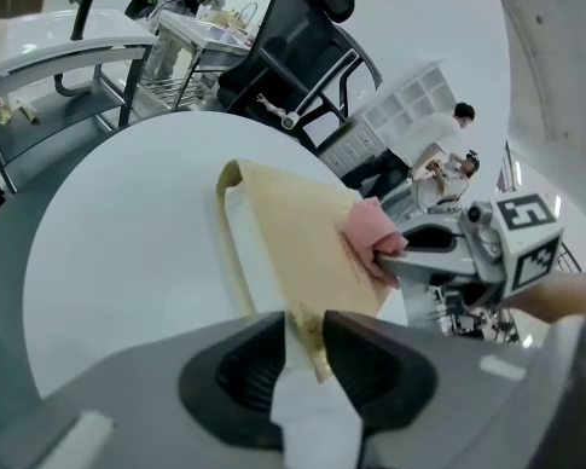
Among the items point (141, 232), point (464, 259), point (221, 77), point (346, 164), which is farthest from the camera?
point (346, 164)

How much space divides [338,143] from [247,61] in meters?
1.57

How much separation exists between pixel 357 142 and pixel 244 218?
2.16 m

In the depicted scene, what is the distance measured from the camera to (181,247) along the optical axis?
0.404 feet

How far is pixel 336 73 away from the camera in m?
0.92

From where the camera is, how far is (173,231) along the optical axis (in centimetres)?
12.2

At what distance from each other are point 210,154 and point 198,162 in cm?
2.1

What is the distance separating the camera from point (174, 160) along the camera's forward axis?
0.461 feet

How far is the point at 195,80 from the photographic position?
1264 millimetres

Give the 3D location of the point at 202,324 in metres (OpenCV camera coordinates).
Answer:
(-0.063, 0.063, 0.113)

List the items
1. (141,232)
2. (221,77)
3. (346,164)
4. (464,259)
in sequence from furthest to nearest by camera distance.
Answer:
(346,164)
(221,77)
(464,259)
(141,232)

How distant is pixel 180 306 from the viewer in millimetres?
108

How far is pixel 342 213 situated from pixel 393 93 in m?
2.50

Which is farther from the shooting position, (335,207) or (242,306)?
(335,207)

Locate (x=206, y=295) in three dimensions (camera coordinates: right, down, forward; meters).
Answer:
(-0.063, 0.045, 0.123)

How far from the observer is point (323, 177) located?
0.34 metres

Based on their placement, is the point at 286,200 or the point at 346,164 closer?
the point at 286,200

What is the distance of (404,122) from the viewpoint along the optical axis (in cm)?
184.5

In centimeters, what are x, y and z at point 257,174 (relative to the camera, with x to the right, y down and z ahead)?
(-2.7, -4.6, 13.5)

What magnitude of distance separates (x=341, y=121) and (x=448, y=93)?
2036 mm

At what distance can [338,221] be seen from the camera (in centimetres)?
19.2

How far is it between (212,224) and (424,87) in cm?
274.7

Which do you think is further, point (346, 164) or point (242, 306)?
point (346, 164)
